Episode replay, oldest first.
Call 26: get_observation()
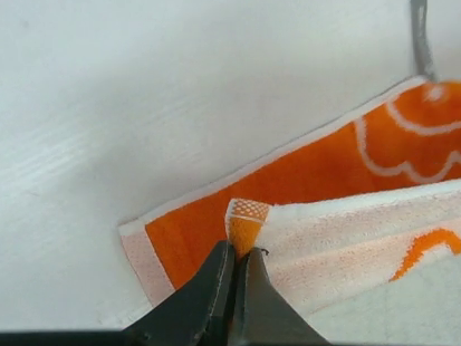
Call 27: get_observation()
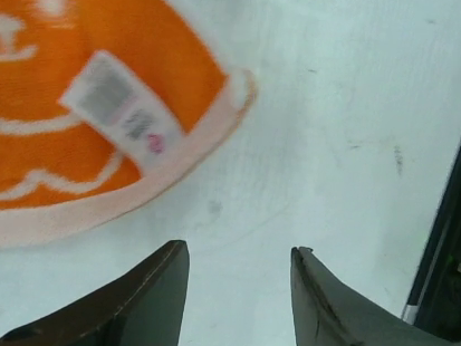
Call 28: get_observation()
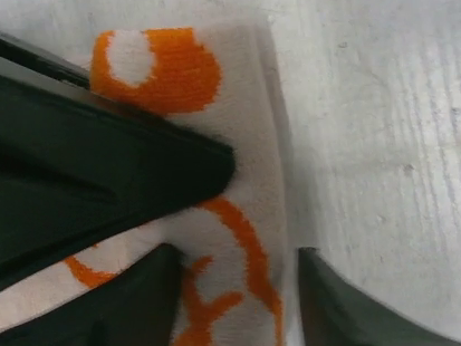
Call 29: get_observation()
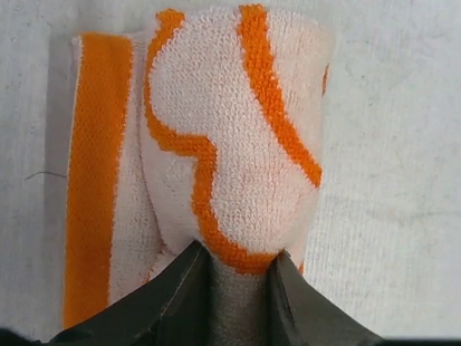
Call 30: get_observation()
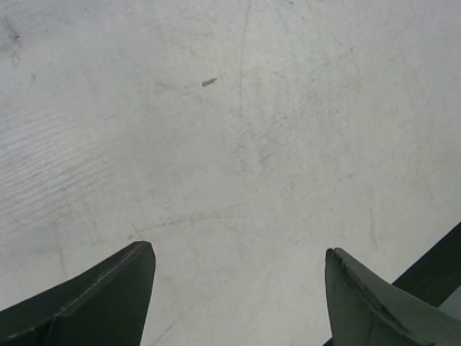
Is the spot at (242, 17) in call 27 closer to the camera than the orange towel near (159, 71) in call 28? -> no
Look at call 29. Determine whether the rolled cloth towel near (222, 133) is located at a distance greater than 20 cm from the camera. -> no
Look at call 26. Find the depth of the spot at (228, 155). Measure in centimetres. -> 28 cm
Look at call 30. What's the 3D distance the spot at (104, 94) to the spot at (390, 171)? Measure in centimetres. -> 33 cm
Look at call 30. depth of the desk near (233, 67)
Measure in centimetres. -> 32 cm
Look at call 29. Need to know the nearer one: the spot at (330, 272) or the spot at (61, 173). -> the spot at (61, 173)
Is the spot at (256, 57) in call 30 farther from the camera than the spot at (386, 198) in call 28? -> yes
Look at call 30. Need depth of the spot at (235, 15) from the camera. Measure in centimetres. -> 31 cm
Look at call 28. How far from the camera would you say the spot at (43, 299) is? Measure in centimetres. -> 19 cm
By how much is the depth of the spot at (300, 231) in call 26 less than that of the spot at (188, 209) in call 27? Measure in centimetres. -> 7 cm
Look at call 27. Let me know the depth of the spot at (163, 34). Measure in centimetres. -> 19 cm
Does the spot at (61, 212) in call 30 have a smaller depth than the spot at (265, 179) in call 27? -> no
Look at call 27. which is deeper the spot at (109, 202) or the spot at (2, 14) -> the spot at (109, 202)
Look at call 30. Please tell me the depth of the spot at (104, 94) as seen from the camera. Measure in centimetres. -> 28 cm
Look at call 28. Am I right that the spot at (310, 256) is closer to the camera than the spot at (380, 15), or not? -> yes
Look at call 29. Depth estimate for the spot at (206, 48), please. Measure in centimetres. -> 12 cm
